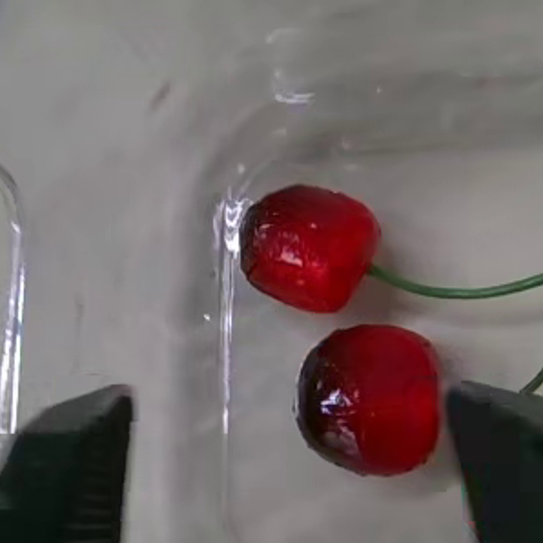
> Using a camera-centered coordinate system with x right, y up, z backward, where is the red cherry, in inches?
[0.6, 0.9, -5.7]
